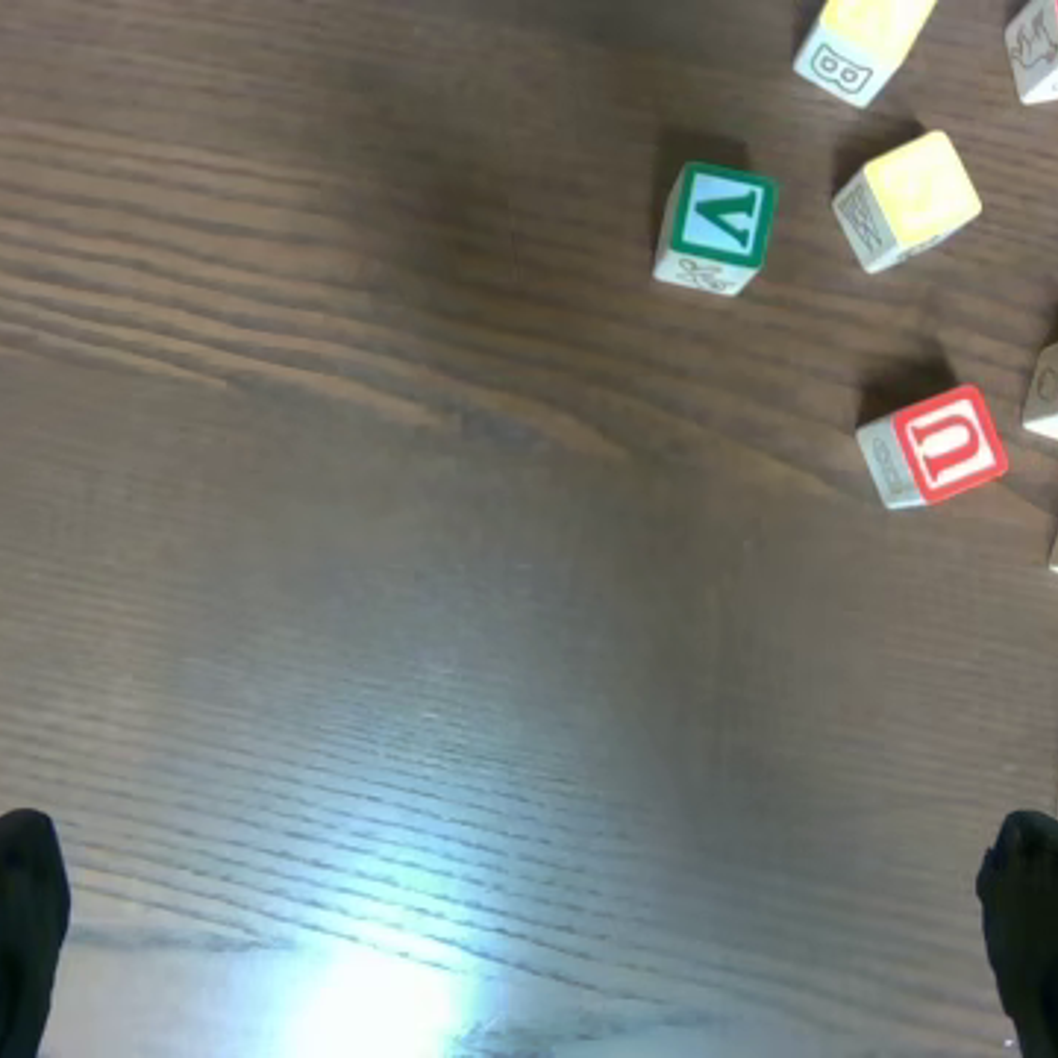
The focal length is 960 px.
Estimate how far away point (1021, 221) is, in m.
0.33
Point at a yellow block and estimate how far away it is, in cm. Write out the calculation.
Pixel: (915, 174)
Edges: (904, 148), (944, 233)
Size in the image = √((944 - 904)² + (233 - 148)²) = 94 px
True size ≈ 3.0 cm
Depth = focal length × true size / size in the image = 960 × 3.0 / 94 = 30.6 cm
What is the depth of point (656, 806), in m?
0.32
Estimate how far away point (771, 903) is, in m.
0.32
